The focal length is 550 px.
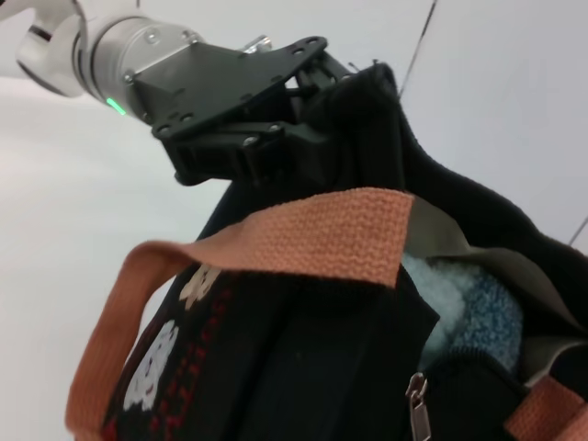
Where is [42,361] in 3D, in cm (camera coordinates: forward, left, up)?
(40.9, 18.7, -10.2)

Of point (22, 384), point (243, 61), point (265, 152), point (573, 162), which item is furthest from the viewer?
point (573, 162)

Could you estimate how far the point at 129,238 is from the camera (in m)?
0.53

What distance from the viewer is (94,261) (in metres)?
0.50

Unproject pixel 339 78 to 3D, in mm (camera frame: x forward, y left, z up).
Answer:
(205, -14, 53)

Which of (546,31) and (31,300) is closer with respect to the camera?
(31,300)

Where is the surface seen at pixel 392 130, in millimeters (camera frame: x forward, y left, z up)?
(165, -27, 27)

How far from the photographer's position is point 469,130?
68.6 centimetres

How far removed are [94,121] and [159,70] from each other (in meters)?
0.46

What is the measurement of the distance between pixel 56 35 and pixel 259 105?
16.9 cm

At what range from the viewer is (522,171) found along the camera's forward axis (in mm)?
603

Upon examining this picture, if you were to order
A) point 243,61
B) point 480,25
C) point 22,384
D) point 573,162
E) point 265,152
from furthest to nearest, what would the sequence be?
point 480,25 > point 573,162 > point 22,384 > point 243,61 > point 265,152

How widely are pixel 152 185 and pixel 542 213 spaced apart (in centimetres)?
41.1

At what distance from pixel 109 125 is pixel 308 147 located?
558 millimetres

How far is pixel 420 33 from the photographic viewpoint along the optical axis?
800mm

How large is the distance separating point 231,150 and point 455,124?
1.889 feet

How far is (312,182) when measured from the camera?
186mm

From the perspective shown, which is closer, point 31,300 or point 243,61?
point 243,61

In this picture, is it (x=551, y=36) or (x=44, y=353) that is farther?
(x=551, y=36)

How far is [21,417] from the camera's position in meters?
0.37

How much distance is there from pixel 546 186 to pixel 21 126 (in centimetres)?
57.3

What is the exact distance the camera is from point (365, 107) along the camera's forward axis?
0.16 metres

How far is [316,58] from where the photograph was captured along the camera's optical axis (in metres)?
0.22
